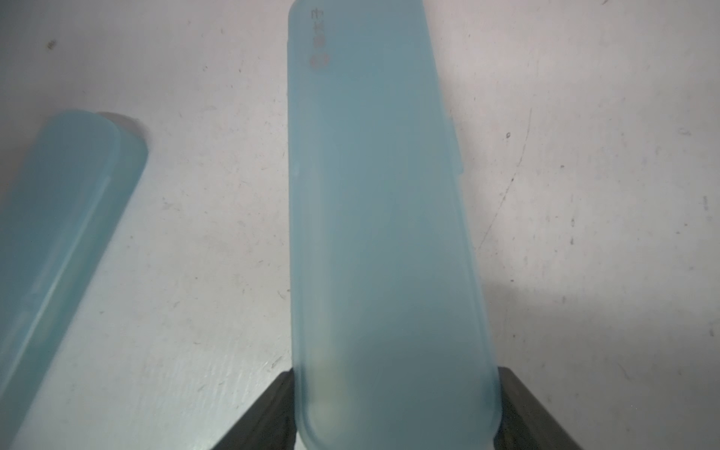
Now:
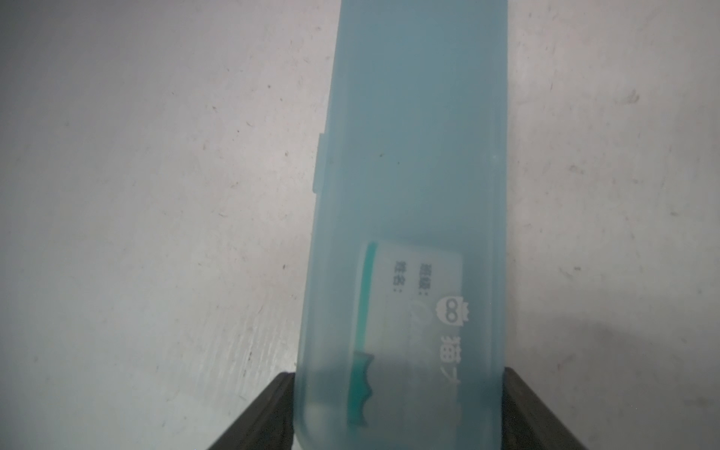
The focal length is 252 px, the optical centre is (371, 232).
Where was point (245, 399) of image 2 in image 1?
[60, 417]
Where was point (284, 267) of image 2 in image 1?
[95, 306]
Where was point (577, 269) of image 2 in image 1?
[282, 284]
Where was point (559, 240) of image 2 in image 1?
[273, 264]
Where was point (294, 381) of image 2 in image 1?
on the gripper
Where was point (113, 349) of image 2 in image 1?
out of view
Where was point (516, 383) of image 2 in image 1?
on the gripper
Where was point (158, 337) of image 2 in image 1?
out of view
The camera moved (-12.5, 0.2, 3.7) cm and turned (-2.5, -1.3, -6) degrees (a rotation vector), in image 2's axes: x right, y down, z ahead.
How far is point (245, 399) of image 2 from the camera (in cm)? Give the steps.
Match in image 1: (60, 417)
Lens distortion: small, but non-square pixels can throw off triangulation
Estimated depth ≈ 11.3 cm
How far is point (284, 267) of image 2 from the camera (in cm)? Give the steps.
Match in image 1: (95, 306)
Lens distortion: small
Without the rotation = (95, 306) rotated by (2.5, 1.3, 6) degrees = (104, 265)
Parallax in x = 104 - 284 = -180 px
Pixels from centre = 104 - 371 = -267 px
Depth = (focal length × move right - pixels from centre × move ahead) / parallax = (252 × (-12.5) - (-267) × 3.7) / (-180) = (-3150 - (-987.9)) / (-180) = -2162.1 / (-180) = 12.0 cm
